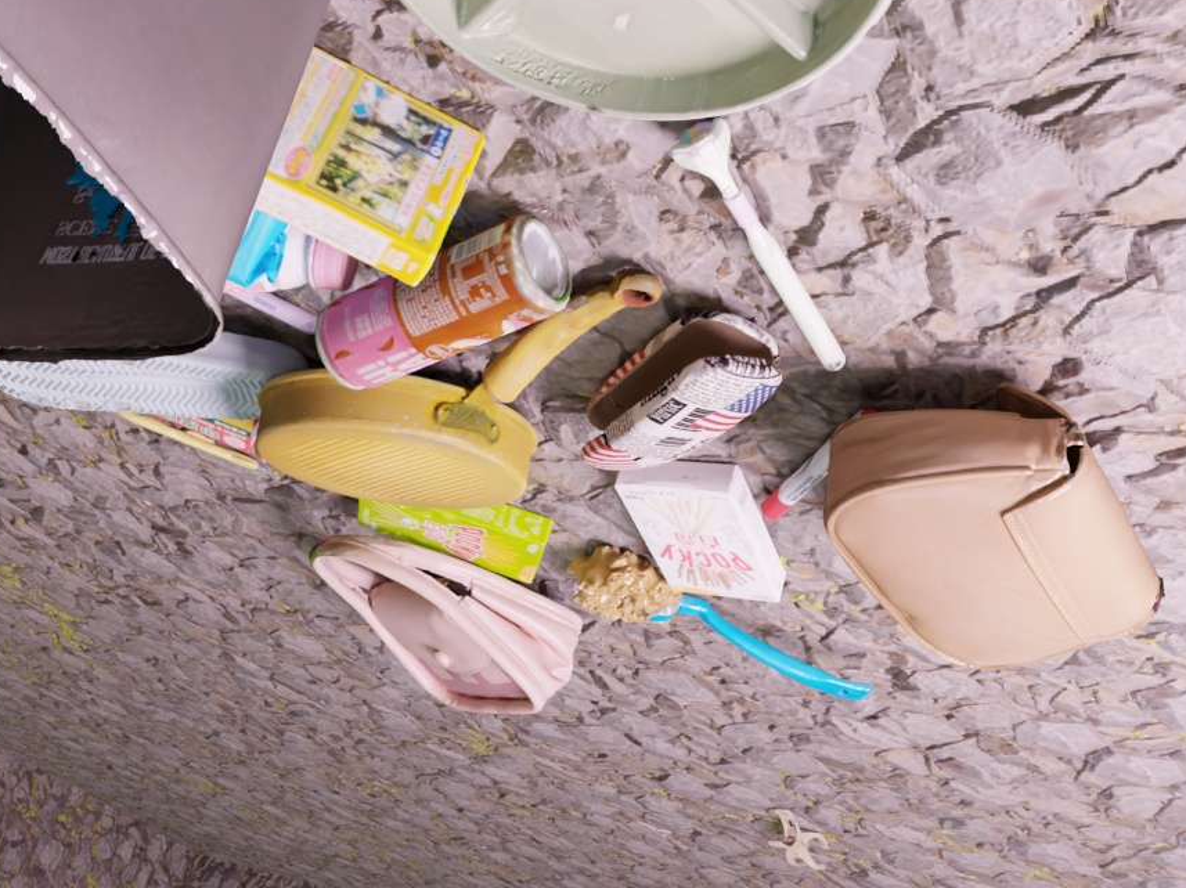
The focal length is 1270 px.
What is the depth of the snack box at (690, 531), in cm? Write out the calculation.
Edge pixels: (617, 475), (779, 598)
Real size across the line of sight ≈ 14.6 cm
Size in pixels = sqrt((779 - 617)^2 + (598 - 475)^2) = 203 px
Depth = focal length * real size / size in pixels = 1270 * 14.6 / 203 = 91.3 cm
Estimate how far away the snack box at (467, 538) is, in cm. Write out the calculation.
Edge pixels: (359, 500), (540, 560)
Real size across the line of sight ≈ 15.6 cm
Size in pixels = sqrt((540 - 359)^2 + (560 - 500)^2) = 191 px
Depth = focal length * real size / size in pixels = 1270 * 15.6 / 191 = 103.7 cm
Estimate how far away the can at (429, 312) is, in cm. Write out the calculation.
Edge pixels: (321, 362), (561, 251)
Real size across the line of sight ≈ 15.0 cm
Size in pixels = sqrt((561 - 321)^2 + (362 - 251)^2) = 264 px
Depth = focal length * real size / size in pixels = 1270 * 15.0 / 264 = 72.2 cm
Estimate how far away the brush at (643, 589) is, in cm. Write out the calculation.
Edge pixels: (575, 585), (871, 687)
Real size across the line of sight ≈ 24.9 cm
Size in pixels = sqrt((871 - 575)^2 + (687 - 585)^2) = 313 px
Depth = focal length * real size / size in pixels = 1270 * 24.9 / 313 = 101.0 cm
